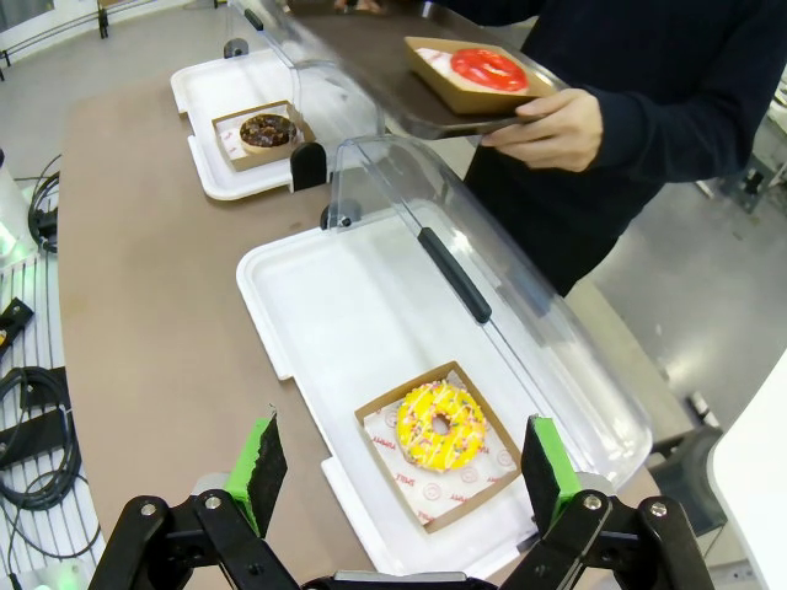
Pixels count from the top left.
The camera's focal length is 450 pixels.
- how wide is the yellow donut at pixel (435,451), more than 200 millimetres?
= No.
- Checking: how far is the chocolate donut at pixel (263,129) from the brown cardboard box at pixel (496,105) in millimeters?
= 438
